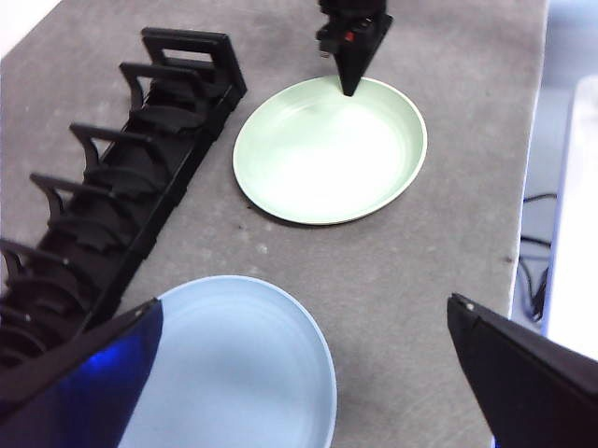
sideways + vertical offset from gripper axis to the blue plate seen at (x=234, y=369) 5.9 centimeters to the left, 16.3 centimeters down
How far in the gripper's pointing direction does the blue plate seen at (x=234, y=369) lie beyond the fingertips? 17.2 centimeters
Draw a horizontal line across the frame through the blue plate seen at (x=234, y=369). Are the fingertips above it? yes
